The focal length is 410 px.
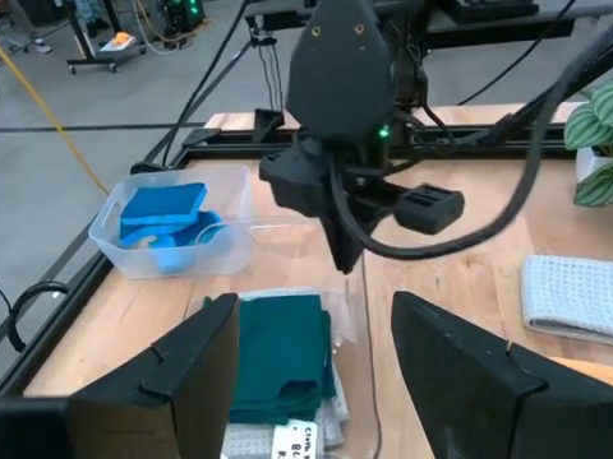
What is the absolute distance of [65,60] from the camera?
4.408 meters

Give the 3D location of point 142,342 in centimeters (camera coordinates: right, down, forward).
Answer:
(-18.8, 12.9, 45.8)

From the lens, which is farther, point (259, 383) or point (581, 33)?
point (581, 33)

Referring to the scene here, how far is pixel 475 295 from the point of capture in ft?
1.514

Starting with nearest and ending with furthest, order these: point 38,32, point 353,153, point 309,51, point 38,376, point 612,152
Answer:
1. point 309,51
2. point 353,153
3. point 38,376
4. point 612,152
5. point 38,32

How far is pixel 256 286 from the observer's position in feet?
1.658

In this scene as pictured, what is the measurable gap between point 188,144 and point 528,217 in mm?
564

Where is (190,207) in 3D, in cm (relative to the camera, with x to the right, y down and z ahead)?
(-14.9, -2.9, 52.3)

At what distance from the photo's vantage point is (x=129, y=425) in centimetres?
4.4

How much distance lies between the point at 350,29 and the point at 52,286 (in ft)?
5.070

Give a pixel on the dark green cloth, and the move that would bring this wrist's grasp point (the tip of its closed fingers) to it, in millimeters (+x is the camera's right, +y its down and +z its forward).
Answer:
(277, 357), offset (-27, 92, 249)

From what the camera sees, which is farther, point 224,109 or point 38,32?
point 38,32

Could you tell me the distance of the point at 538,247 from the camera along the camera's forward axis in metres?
0.503

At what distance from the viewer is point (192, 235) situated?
534mm

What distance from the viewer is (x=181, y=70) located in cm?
373.1

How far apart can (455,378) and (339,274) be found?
431 millimetres

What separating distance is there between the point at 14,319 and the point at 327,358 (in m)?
1.420

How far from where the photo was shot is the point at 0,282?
181.3 centimetres
